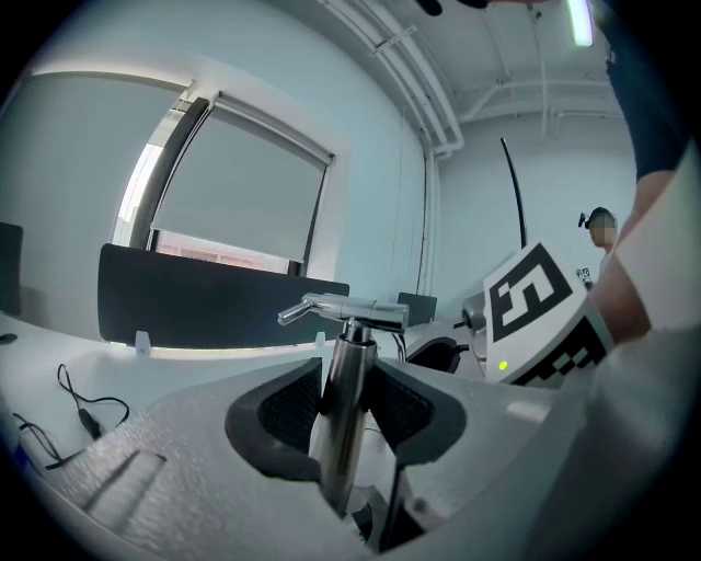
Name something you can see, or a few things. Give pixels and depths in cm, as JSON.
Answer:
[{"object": "short chrome crossbar", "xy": [351, 312], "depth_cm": 8.7}]

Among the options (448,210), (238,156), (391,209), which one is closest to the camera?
(238,156)

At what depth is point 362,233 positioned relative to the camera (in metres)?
0.876

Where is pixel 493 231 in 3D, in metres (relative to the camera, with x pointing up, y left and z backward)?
(0.471, -1.450, -1.315)

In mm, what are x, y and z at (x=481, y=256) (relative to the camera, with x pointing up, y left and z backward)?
(214, -1310, -1373)

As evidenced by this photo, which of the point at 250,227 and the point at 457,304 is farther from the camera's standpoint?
the point at 457,304

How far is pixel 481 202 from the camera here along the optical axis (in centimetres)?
140.3

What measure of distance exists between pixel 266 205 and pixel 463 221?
1827mm

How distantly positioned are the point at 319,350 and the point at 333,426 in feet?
1.714

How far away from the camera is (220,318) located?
0.378 m

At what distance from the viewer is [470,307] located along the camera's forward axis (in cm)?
10.9

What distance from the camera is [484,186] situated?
1.381 meters

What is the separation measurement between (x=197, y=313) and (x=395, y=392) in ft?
1.612

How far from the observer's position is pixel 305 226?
33.73 inches

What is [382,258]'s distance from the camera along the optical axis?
103.5 cm

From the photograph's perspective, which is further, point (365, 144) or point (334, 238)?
point (365, 144)

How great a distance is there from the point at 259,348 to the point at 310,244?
1.969ft

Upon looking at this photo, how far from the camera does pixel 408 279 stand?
4.392 ft
